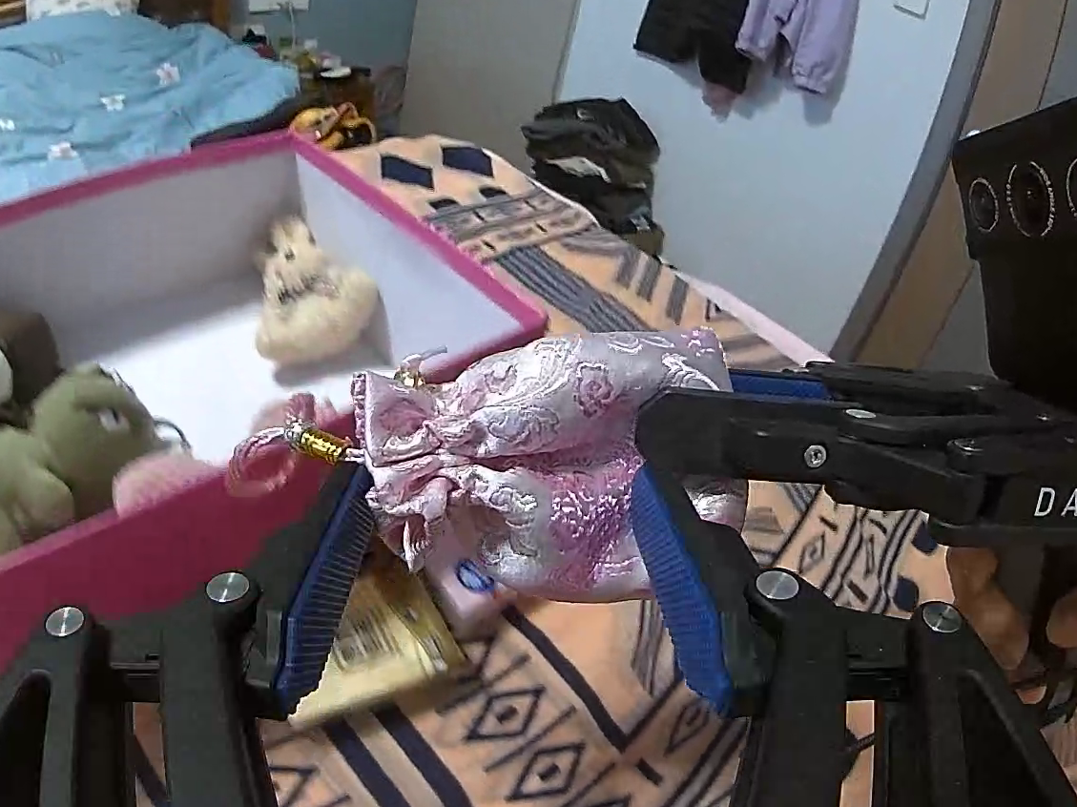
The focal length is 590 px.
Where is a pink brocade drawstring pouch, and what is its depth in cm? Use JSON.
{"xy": [531, 453], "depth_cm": 11.5}
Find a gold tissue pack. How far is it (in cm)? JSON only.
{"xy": [378, 652], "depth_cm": 19.4}
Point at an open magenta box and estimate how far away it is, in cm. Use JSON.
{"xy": [119, 558], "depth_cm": 13.9}
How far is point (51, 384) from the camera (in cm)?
26.1
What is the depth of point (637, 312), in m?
0.462
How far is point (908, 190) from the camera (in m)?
1.138
